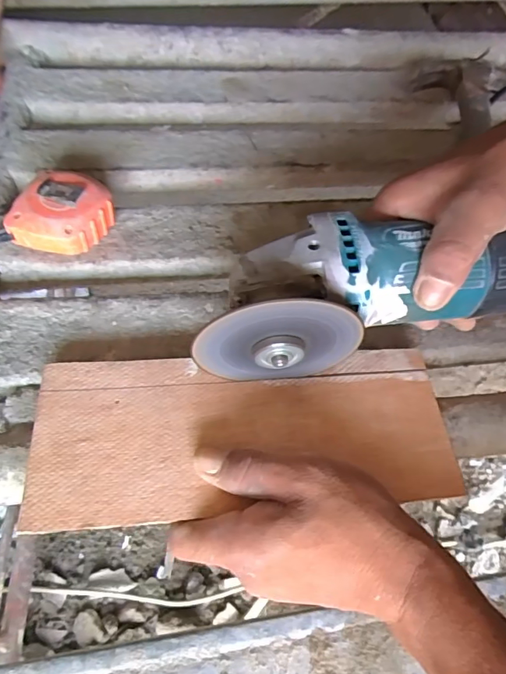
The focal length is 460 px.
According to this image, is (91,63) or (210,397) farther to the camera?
(91,63)

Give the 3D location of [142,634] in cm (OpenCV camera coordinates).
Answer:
(-23.4, 63.1, 97.6)

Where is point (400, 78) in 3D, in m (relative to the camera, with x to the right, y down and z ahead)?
(0.167, -0.293, 0.521)

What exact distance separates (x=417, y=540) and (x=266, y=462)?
3.23 inches

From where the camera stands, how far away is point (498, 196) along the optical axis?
23.6cm

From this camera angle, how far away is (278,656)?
28.9 cm

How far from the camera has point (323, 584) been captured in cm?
22.7

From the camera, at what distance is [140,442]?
26.9cm

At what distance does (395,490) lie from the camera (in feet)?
0.89

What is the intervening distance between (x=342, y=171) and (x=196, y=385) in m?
0.27

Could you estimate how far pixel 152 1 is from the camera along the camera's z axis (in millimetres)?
831

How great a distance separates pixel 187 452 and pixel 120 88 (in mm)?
400

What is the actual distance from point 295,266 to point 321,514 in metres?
0.13

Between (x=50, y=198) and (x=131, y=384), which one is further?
(x=50, y=198)

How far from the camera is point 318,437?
283 mm

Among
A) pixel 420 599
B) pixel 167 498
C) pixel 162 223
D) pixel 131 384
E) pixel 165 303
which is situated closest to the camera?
pixel 420 599

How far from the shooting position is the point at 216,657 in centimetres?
28.5

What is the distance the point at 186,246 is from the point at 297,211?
0.11 m

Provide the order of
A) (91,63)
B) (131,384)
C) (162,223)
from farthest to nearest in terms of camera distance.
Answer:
(91,63)
(162,223)
(131,384)

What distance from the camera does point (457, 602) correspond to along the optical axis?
209mm

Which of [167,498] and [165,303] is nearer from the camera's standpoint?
[167,498]

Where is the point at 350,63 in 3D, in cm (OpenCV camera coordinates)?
(11.9, -33.4, 55.9)

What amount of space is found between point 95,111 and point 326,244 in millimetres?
341
